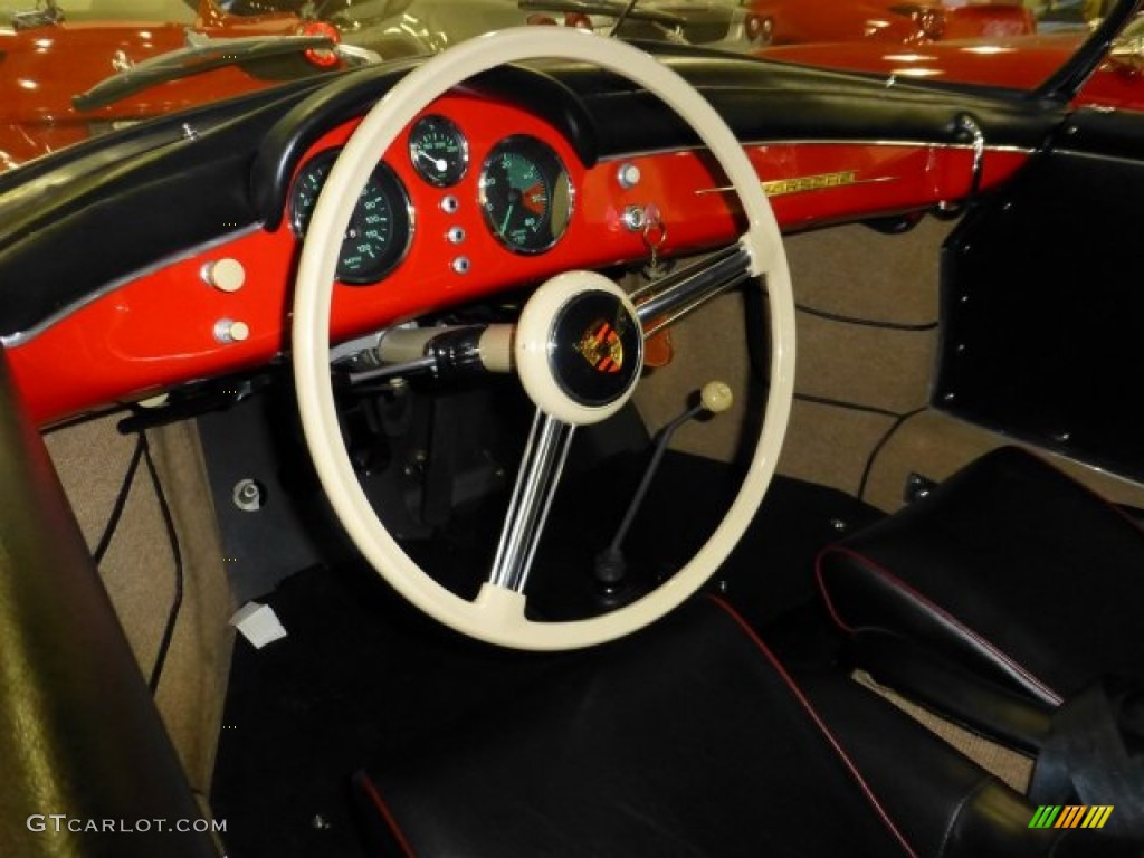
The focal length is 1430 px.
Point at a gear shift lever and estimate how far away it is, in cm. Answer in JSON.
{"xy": [613, 551], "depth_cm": 158.9}
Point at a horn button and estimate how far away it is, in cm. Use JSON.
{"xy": [579, 348], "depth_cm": 90.6}
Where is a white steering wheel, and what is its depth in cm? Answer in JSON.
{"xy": [540, 351], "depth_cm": 89.5}
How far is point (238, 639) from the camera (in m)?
1.50
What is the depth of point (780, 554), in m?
1.62
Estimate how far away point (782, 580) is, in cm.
157.9
